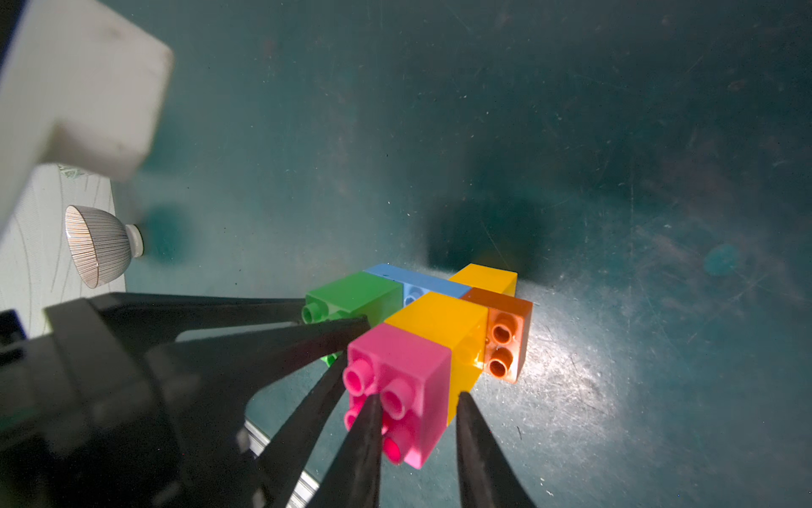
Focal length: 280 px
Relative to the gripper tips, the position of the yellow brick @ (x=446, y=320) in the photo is higher.
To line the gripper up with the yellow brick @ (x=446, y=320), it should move 1.4 cm right and 1.5 cm up.
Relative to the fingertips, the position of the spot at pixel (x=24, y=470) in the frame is lower.
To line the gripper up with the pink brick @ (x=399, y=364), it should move 0.4 cm left and 2.0 cm up.
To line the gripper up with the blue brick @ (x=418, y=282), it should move 0.4 cm right and 0.6 cm up.
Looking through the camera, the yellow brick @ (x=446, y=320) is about 11.2 cm away.
